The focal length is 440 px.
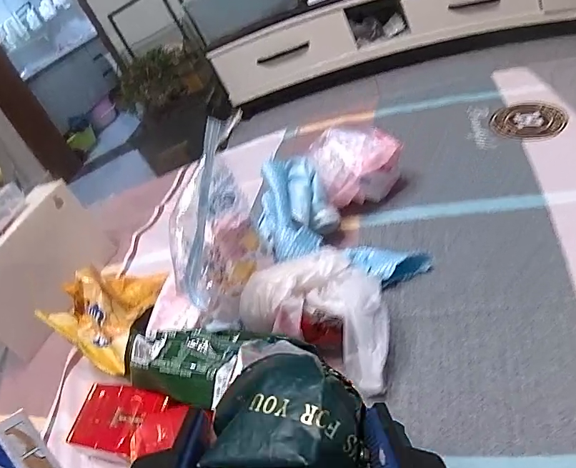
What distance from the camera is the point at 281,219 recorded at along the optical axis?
339 millimetres

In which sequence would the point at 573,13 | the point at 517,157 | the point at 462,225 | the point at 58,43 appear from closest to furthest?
1. the point at 462,225
2. the point at 517,157
3. the point at 573,13
4. the point at 58,43

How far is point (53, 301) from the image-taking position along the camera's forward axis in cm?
46.1

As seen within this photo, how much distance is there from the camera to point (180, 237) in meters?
0.246

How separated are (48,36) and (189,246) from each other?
14.884 feet

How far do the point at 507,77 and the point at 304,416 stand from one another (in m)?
0.537

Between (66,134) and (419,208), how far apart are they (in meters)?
3.387

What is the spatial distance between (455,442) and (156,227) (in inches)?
16.96

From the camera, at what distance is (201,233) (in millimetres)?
248

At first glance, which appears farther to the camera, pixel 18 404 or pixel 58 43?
pixel 58 43

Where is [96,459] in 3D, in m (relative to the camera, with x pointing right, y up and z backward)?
(-0.149, -0.167, -0.281)

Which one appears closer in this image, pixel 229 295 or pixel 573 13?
pixel 229 295

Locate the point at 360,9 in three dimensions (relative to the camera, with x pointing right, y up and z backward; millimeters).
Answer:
(297, 964, -1682)

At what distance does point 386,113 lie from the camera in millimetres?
516

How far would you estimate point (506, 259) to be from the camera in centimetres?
27.7

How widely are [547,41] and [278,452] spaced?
2068mm

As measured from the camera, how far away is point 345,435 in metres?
0.090

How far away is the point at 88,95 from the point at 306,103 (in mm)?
2533

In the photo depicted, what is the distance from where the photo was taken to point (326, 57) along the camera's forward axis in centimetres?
178.9

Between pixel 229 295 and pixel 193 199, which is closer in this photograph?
pixel 193 199

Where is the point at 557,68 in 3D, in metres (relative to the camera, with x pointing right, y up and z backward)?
(0.992, 0.666, -1.347)

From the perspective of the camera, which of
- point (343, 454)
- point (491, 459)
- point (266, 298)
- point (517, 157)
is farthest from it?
point (517, 157)

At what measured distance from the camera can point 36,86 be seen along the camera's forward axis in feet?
9.658
